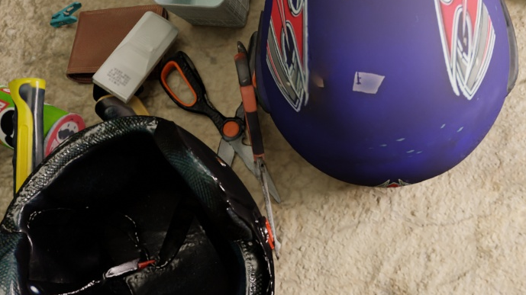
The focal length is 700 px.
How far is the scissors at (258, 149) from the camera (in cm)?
72.1
